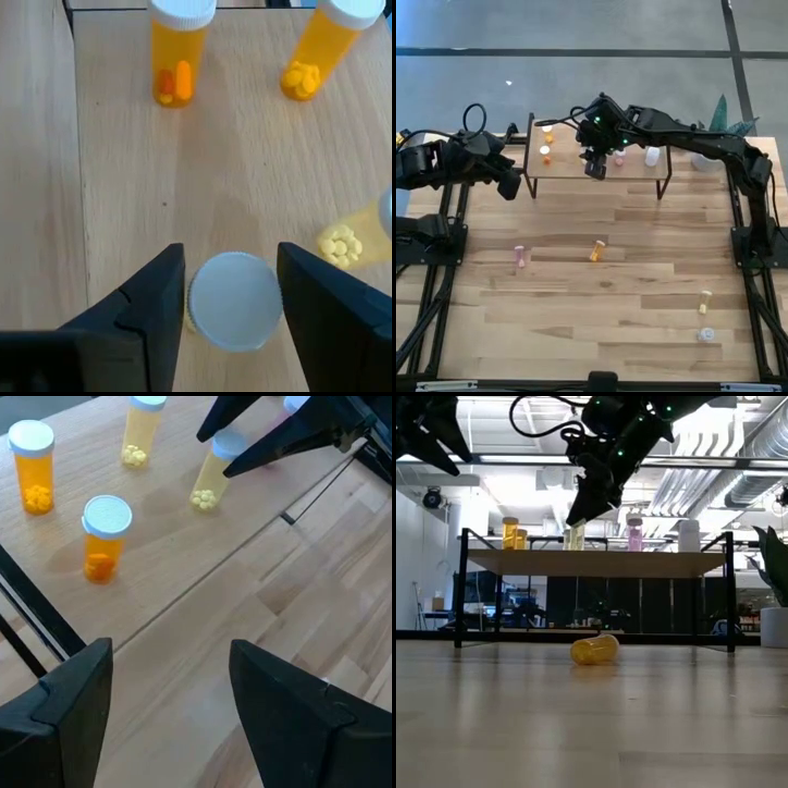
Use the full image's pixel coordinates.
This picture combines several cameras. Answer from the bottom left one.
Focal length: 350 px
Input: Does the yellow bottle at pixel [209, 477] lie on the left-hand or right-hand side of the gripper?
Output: right
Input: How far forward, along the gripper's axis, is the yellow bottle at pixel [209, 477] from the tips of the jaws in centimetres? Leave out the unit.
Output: 17.6
